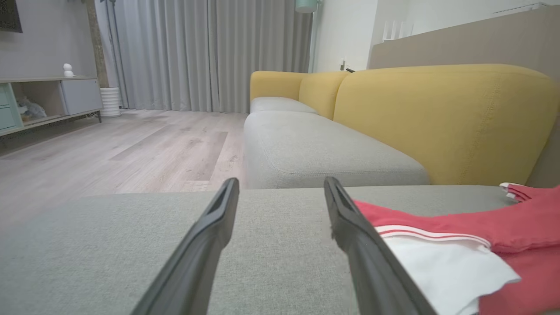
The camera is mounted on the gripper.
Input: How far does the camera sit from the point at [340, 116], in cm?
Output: ~151.7 cm
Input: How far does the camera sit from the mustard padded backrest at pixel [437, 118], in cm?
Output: ~71.5 cm
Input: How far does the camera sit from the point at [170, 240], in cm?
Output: ~26.1 cm
